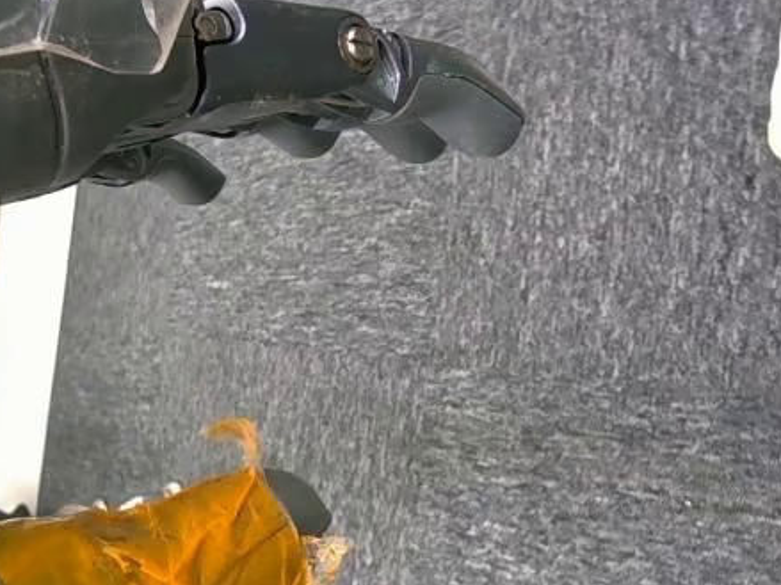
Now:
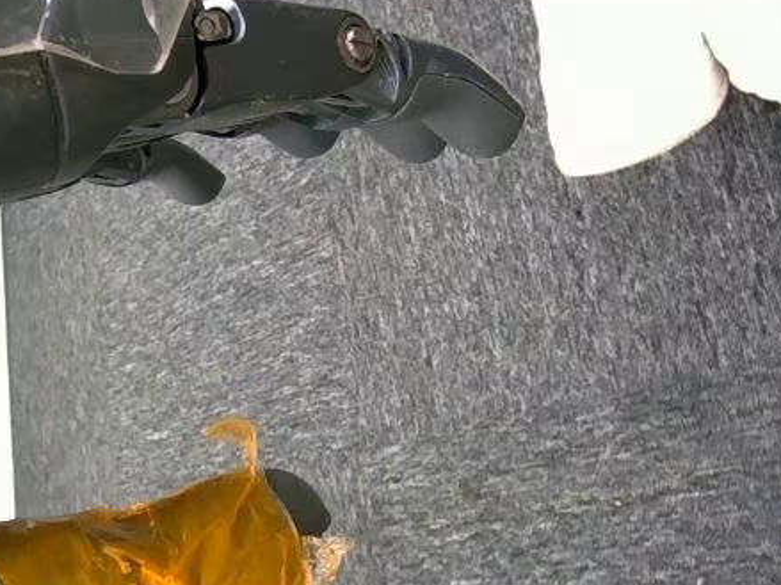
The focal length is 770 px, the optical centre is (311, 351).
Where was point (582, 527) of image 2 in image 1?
[641, 514]
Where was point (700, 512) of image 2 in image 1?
[776, 542]
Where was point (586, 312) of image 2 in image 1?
[720, 294]
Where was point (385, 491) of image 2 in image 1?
[439, 412]
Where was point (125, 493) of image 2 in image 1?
[172, 332]
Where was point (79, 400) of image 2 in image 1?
[143, 225]
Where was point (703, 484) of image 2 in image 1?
out of view
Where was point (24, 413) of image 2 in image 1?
[85, 221]
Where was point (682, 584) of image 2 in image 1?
out of view
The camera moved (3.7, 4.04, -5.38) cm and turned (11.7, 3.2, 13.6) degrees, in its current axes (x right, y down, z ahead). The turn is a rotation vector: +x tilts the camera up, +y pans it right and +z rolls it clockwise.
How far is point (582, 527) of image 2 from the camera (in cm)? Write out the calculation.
Match in image 1: (641, 514)
Lens distortion: small
Corrected for the turn = (641, 514) rotated by (-11.7, -3.2, -13.6) degrees = (657, 598)
Parallax in x = 657 - 582 = 75 px
Pixels from centre = 657 - 311 = 346 px
Depth = (focal length · move right - pixels from centre · move ahead) / parallax = (770 · 3.7 - 346 · (-5.38)) / 75 = (2849 - (-1861.48)) / 75 = 4710.48 / 75 = 62.8 cm
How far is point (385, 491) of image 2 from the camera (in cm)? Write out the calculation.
Match in image 1: (439, 412)
Lens distortion: small
Corrected for the turn = (439, 412) rotated by (-11.7, -3.2, -13.6) degrees = (429, 544)
Parallax in y = 544 - 491 = 53 px
Pixels from centre = 544 - 351 = 193 px
Depth = (focal length · move down - pixels from centre · move ahead) / parallax = (770 · 4.04 - 193 · (-5.38)) / 53 = (3110.8 - (-1038.34)) / 53 = 4149.14 / 53 = 78.3 cm
